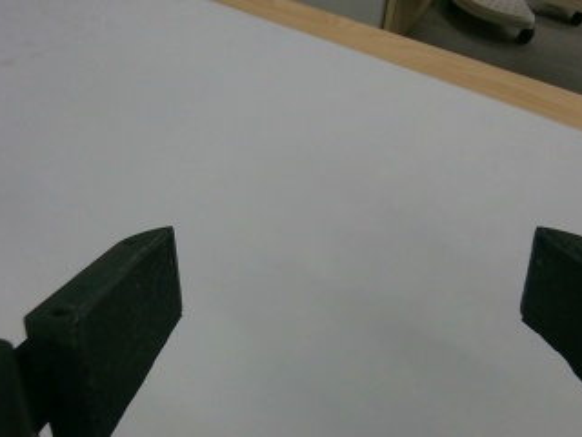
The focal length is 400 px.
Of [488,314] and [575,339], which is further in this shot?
[488,314]

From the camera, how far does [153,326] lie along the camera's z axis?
0.09 metres

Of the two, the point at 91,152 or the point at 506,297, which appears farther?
the point at 91,152

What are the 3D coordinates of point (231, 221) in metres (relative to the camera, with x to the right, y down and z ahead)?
(-0.034, 0.002, 0.235)

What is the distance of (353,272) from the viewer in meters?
0.21

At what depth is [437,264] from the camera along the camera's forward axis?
8.49 inches

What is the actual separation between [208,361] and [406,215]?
13.8cm

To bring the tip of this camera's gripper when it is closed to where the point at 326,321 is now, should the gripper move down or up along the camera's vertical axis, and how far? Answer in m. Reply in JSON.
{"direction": "down", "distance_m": 0.045}

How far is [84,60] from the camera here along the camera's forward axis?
1.108 ft

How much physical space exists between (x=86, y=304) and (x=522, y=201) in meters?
0.26

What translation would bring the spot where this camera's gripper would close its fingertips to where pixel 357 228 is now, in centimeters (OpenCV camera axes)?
(2.3, 0.0, 12.0)

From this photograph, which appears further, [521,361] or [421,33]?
[421,33]

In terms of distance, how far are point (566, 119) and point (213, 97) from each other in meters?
0.30

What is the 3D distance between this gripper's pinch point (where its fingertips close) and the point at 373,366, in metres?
0.10

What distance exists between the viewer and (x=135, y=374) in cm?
7.8

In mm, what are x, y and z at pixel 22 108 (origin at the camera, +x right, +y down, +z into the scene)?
(-194, -80, 299)

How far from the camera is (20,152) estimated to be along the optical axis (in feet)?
0.89

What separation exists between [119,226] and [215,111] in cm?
11.4

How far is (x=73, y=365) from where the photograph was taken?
64 millimetres

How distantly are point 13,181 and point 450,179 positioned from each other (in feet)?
0.91

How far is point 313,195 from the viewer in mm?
247

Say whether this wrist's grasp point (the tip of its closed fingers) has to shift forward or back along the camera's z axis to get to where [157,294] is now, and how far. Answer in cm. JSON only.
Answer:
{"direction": "back", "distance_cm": 2.5}

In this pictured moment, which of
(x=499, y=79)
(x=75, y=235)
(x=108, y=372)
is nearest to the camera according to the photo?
(x=108, y=372)

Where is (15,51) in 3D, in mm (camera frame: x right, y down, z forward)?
(-230, -140, 345)

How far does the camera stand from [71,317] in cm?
6.3

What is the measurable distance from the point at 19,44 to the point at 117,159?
18.2 centimetres

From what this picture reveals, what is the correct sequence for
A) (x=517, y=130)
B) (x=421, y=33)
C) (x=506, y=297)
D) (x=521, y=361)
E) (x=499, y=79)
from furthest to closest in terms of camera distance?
(x=421, y=33), (x=499, y=79), (x=517, y=130), (x=506, y=297), (x=521, y=361)
